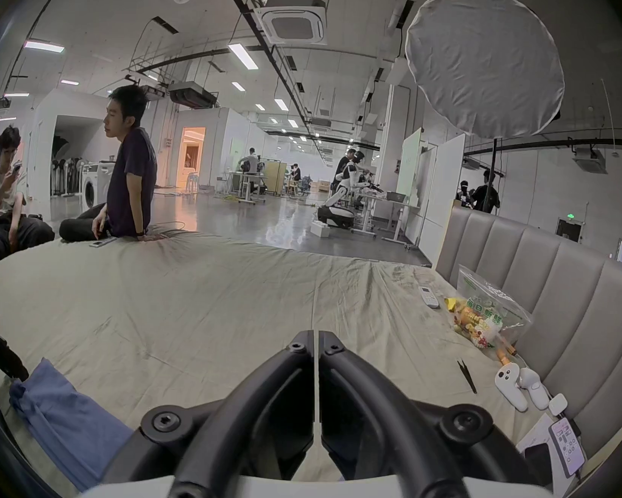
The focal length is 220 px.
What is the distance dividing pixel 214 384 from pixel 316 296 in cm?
39.9

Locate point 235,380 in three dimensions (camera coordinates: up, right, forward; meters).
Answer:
(-0.228, -0.132, 0.316)

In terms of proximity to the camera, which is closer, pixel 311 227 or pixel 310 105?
pixel 311 227

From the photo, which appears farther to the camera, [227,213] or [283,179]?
[283,179]

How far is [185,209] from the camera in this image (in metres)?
3.880

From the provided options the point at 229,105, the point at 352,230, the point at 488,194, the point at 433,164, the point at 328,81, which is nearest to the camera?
the point at 488,194

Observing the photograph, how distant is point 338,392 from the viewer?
7.1 centimetres

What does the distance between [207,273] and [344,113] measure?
760.6 cm

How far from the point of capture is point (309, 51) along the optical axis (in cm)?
455.3

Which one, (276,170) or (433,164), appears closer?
(433,164)

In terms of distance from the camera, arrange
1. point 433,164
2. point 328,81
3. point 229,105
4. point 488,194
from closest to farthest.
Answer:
point 488,194
point 433,164
point 328,81
point 229,105

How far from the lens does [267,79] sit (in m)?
5.397

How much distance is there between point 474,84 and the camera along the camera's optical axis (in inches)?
24.21

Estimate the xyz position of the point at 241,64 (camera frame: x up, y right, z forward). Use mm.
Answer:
(5550, -2160, 4717)

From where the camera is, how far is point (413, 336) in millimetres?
491

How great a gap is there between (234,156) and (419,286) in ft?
23.867

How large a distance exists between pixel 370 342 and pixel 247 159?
627.6 cm

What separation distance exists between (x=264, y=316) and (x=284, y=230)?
2.907 m

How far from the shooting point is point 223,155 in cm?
611.3

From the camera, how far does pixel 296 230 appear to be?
11.476ft

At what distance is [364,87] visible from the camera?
17.482 ft

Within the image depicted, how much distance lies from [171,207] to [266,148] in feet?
13.034

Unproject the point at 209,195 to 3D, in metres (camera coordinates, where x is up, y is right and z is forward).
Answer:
(1.567, -3.031, 5.792)
